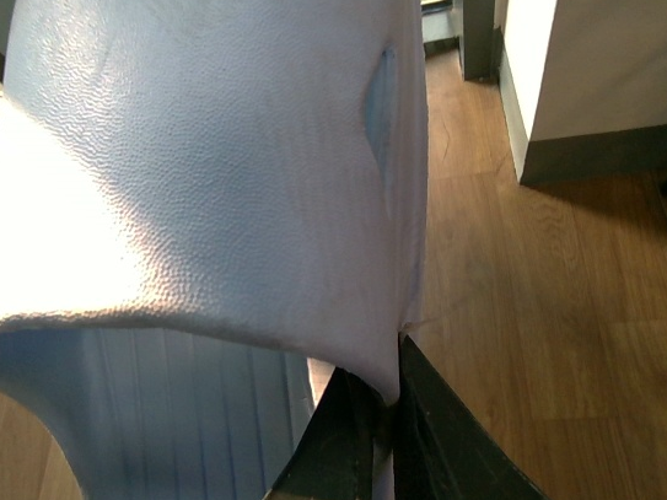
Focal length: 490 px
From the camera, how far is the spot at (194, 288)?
2.4 in.
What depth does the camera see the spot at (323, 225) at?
2.7 in.
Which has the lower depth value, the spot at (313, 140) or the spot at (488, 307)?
The spot at (313, 140).
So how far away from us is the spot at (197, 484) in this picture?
5.4 in.
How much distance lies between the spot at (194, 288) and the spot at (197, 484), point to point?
4.0 in.
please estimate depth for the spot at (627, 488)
22.7 in.
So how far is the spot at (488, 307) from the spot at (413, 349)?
25.4 in.
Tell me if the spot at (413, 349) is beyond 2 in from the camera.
Yes.
